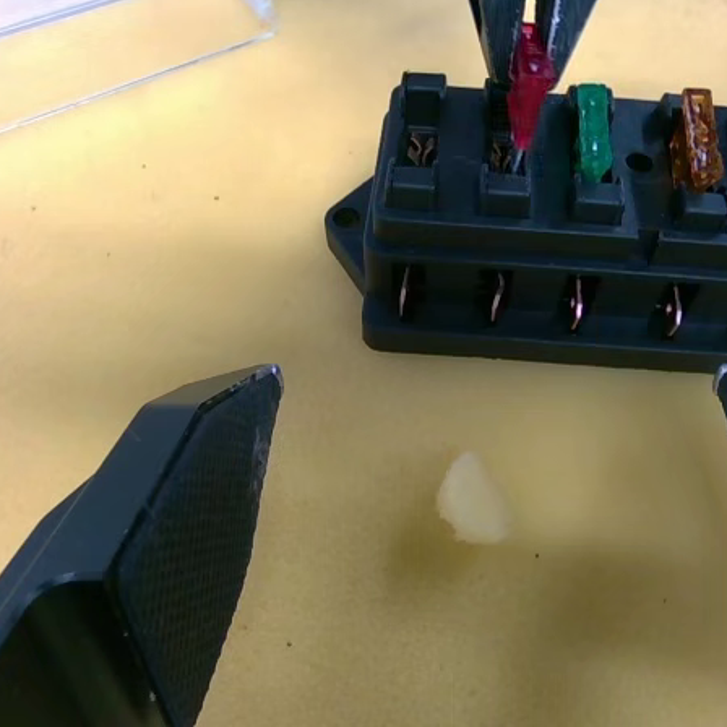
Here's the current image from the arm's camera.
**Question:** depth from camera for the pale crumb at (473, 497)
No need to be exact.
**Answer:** Around 11 cm.

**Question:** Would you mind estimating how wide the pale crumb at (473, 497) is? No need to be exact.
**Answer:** The pale crumb at (473, 497): about 1 cm.

